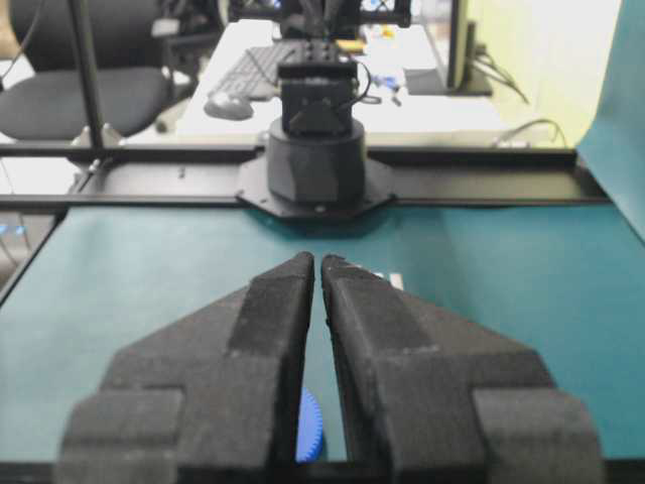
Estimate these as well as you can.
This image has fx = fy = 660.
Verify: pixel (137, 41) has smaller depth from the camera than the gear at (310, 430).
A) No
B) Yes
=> A
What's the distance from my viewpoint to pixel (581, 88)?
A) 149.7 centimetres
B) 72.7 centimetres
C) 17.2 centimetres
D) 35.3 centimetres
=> A
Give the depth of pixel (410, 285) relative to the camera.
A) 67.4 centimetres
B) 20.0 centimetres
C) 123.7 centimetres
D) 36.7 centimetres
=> A
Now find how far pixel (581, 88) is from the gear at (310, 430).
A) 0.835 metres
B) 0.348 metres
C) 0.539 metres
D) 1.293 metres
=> D
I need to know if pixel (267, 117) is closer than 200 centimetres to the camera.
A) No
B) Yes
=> B
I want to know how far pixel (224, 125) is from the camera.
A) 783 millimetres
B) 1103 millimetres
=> B
